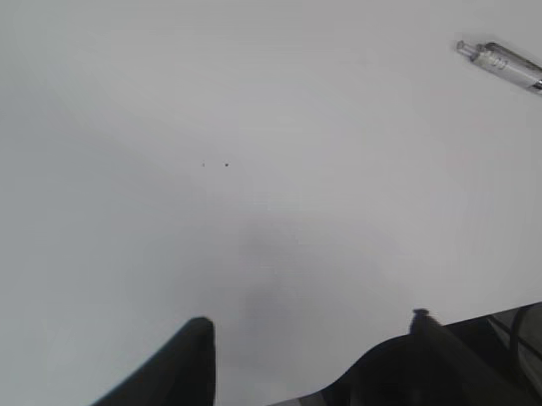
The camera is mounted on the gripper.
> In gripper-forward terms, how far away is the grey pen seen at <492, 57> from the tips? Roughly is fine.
About 21 cm.
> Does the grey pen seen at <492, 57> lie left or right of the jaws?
Right.
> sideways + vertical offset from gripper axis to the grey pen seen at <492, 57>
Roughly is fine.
Right: 11 cm, up: 6 cm.
